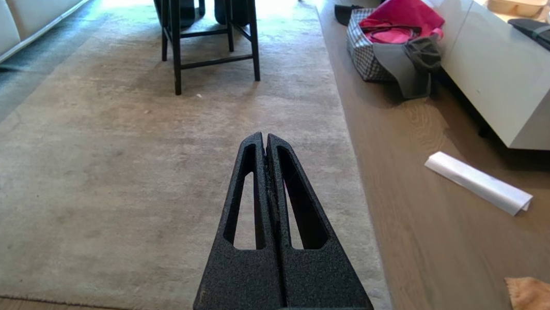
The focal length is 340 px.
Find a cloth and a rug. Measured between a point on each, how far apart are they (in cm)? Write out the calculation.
Cloth: pixel (404, 19), depth ≈ 169.9 cm
Rug: pixel (68, 163), depth ≈ 118.4 cm
Gap across the image ≈ 163.1 cm
Depth gap = 169.9 - 118.4 = 51.5 cm
Distance = √(gap across the image² + depth gap²) = √(163.1² + 51.5²) = 171.0 cm
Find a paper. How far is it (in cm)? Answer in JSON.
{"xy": [505, 195], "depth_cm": 103.0}
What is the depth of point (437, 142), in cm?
128.5
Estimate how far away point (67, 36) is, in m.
2.015
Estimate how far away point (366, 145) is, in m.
1.270
